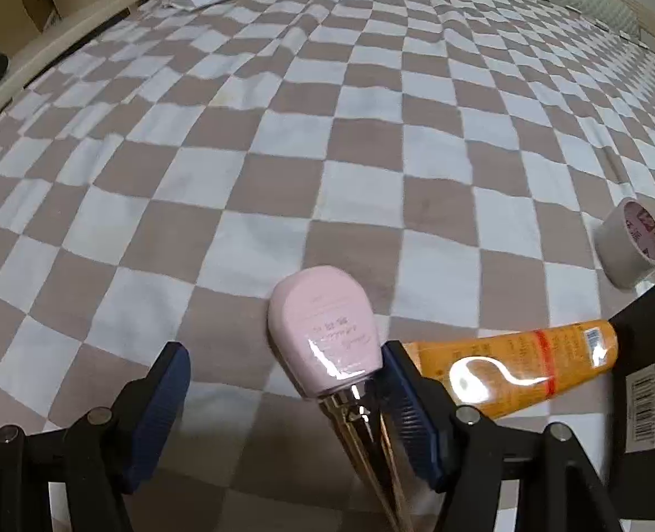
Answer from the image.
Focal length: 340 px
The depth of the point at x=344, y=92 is 20 centimeters.
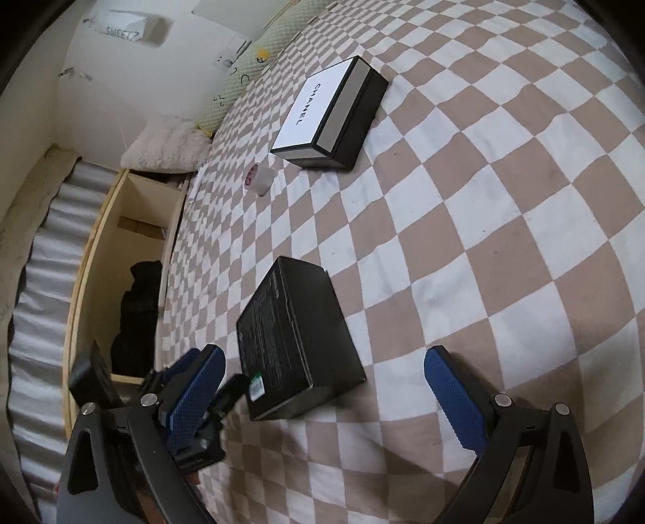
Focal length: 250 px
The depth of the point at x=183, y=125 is 73 centimeters.
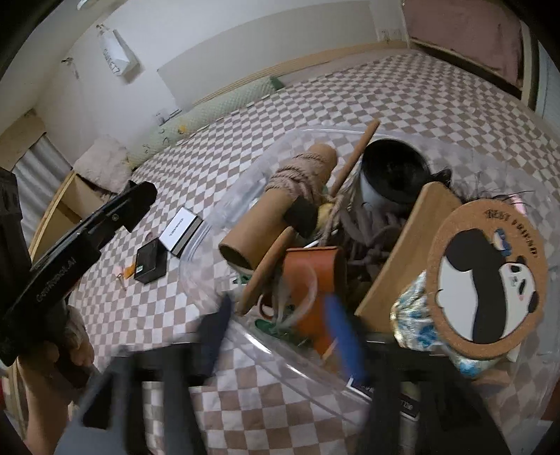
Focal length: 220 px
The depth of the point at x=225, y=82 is 93 centimeters.
